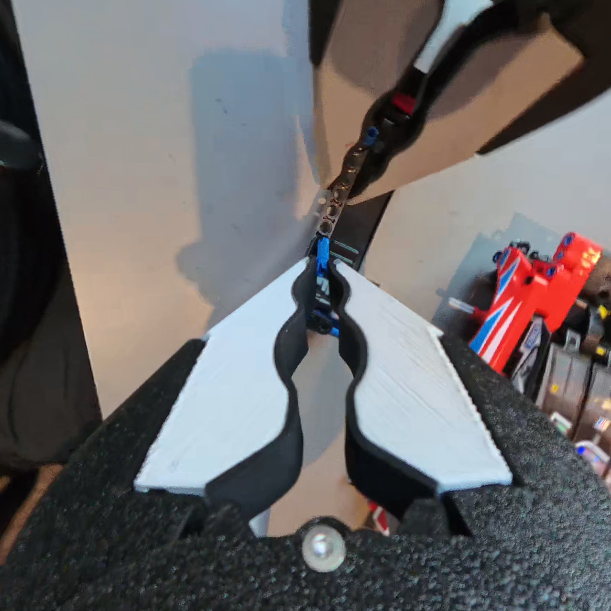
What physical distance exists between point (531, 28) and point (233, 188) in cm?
13.7

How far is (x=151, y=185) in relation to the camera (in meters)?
0.192

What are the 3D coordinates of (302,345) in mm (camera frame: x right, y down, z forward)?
(0, 13, 124)

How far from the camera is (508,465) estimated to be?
0.065 m

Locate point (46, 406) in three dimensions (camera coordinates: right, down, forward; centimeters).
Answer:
(-18.6, 7.3, 29.0)

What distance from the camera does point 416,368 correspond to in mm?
86

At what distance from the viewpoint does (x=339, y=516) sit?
0.797 ft

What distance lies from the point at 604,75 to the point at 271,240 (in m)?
0.145

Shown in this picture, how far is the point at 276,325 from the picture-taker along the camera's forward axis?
10.0cm

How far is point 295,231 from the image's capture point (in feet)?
0.663

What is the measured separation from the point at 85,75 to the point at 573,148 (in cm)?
24.8

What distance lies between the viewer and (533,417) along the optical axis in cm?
7.3

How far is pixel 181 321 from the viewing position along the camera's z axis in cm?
20.8

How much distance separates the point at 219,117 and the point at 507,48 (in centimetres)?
13.1

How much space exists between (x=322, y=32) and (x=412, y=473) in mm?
117

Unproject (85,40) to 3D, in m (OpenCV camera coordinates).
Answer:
(-0.097, -0.118, 0.176)

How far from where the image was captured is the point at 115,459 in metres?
0.069

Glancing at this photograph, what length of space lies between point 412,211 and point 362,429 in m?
0.159
